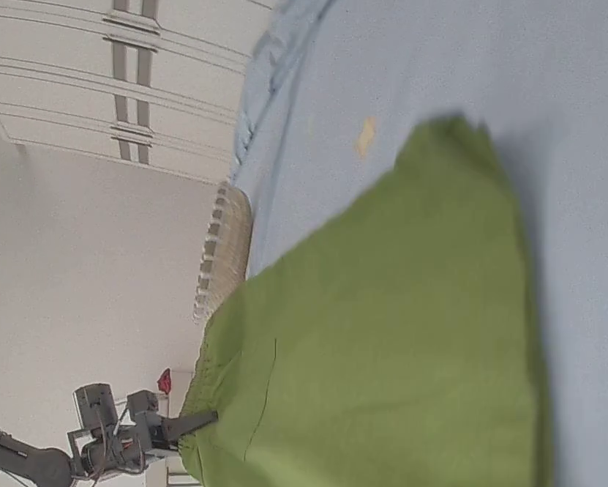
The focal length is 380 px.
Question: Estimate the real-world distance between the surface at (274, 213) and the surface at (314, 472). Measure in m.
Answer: ~0.421 m

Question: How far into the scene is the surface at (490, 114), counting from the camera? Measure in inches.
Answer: ~6.4 in

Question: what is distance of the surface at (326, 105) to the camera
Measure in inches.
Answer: ~18.0 in

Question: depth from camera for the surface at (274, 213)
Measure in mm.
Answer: ~590 mm

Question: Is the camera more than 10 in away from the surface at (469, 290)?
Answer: no

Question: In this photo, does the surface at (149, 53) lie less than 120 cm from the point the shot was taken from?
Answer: no

